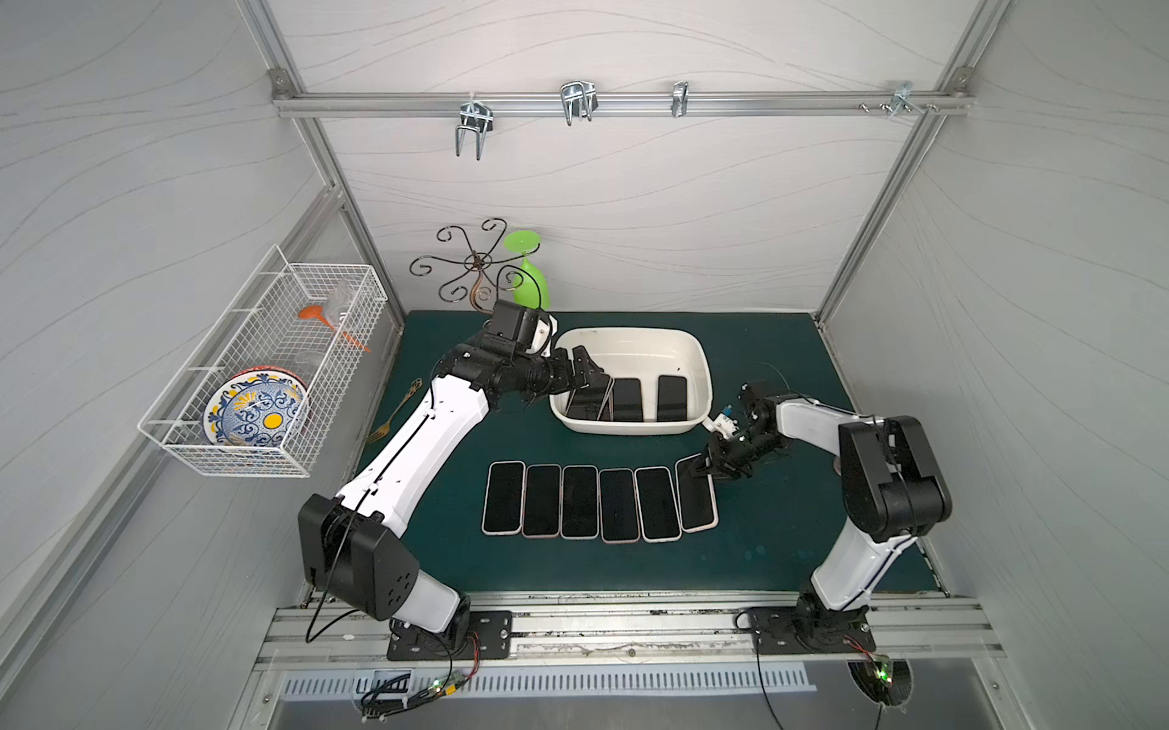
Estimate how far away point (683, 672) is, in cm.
72.0
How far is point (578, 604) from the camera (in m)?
0.795
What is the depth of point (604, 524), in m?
0.861
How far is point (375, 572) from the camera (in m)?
0.407
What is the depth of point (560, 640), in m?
0.753
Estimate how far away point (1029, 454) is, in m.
0.682
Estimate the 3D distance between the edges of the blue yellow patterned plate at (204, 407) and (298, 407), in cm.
10.4
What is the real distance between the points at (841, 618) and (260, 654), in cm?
92.0
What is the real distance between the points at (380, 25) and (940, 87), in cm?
100.5
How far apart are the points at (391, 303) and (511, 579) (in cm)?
77.1
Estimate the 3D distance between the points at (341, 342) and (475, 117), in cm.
46.1
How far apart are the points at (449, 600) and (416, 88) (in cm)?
87.6
